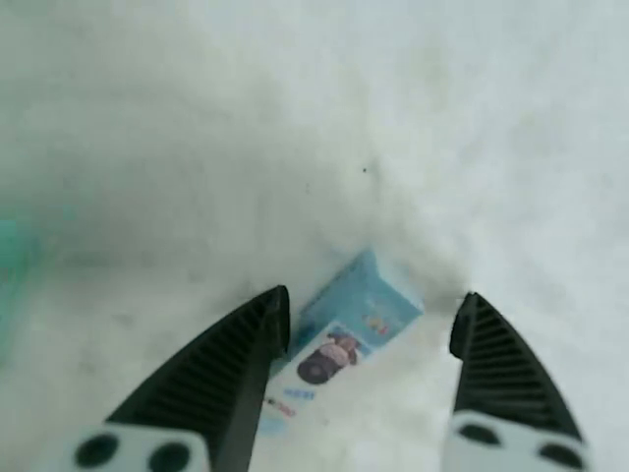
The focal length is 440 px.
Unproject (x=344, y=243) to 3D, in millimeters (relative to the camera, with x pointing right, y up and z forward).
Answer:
(6, -2, 135)

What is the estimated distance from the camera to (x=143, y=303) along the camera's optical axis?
0.147 m

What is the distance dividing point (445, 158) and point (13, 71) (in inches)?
4.79

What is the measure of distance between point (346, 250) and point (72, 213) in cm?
8.5

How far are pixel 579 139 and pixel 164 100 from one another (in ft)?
0.373

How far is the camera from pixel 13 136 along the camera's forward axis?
0.127 m

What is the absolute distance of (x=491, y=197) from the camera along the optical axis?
4.96 inches

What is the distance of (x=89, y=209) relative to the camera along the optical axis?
0.447 ft

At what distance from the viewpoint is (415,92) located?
118 millimetres

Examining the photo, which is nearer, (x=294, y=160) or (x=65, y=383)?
(x=294, y=160)

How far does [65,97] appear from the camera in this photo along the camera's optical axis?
12.5 centimetres

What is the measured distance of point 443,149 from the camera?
0.122m

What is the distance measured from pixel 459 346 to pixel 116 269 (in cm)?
10.7

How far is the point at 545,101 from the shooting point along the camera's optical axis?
11.7cm

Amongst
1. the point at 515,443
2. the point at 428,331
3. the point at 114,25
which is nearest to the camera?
the point at 515,443

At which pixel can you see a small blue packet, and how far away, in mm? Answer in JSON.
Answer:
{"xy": [359, 315], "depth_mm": 126}

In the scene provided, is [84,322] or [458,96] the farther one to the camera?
[84,322]

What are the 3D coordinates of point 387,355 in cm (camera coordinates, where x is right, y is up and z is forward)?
(2.1, -4.0, 14.8)
